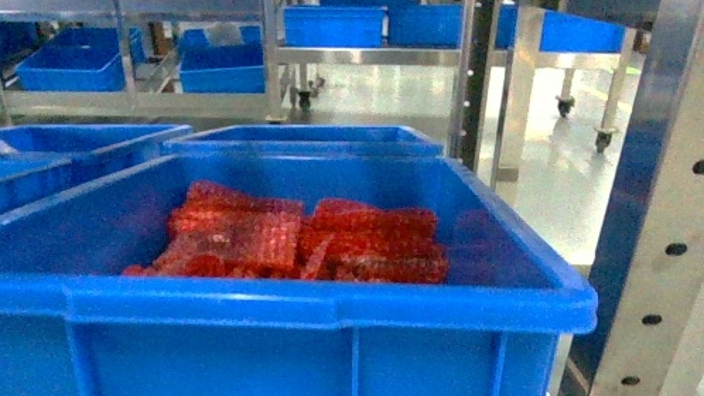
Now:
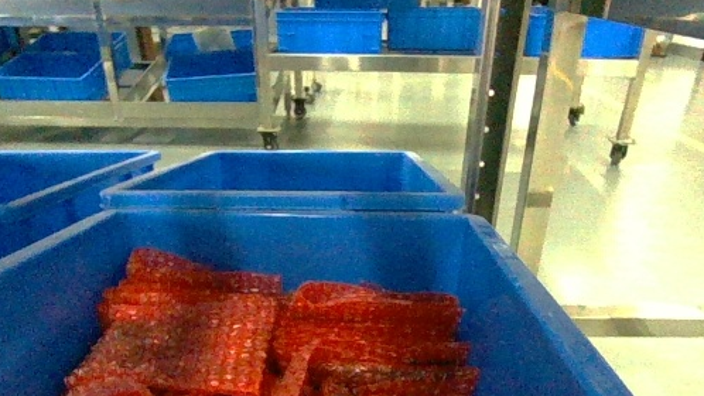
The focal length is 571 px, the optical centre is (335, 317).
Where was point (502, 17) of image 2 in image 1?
[479, 12]
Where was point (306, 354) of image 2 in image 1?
[324, 246]
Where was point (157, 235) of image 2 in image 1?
[208, 173]
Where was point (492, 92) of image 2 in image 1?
[471, 71]
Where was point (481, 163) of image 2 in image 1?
[462, 132]
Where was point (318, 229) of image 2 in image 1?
[331, 169]
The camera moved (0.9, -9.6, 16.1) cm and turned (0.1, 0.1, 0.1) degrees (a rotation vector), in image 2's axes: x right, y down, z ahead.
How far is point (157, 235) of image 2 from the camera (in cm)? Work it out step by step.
Same point in image 1: (208, 173)
Lens distortion: small
Corrected for the turn = (208, 173) rotated by (-0.1, -0.1, -0.1) degrees = (207, 174)
Disparity in y = 174 - 235 = -61 px
Pixels from centre = 174 - 317 = -143 px
Depth = (focal length · move down - pixels from centre · move ahead) / disparity = (571 · (-9.6) - (-143) · 16.1) / (-61) = (-5481.6 - (-2302.3)) / (-61) = -3179.3 / (-61) = 52.1 cm
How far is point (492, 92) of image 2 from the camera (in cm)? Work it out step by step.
Same point in image 1: (471, 71)
Lens distortion: small
Corrected for the turn = (471, 71) rotated by (-0.1, -0.1, -0.1) degrees = (469, 72)
Disparity in x = 469 - 492 = -23 px
Pixels from centre = 469 - 335 = 134 px
Depth = (focal length · move right - pixels from centre · move ahead) / disparity = (571 · 0.9 - 134 · 16.1) / (-23) = (513.9 - 2157.4) / (-23) = -1643.5 / (-23) = 71.5 cm
